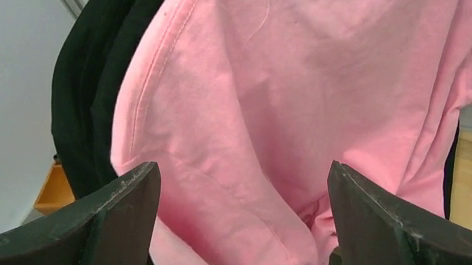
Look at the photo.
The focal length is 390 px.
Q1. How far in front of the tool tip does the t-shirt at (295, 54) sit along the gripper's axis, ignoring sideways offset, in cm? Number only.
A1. 13.6

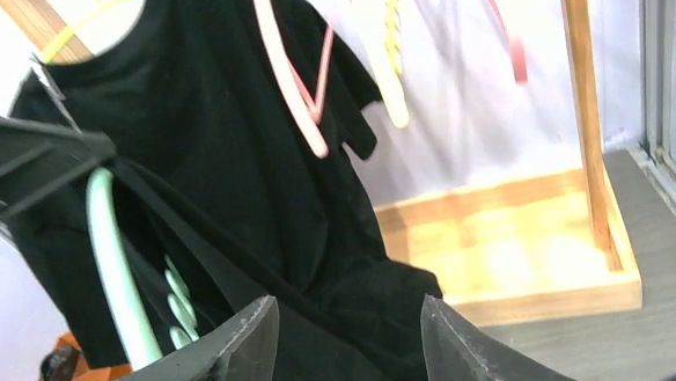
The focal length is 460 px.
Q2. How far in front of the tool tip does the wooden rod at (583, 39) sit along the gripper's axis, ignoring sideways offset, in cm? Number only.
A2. 32.6

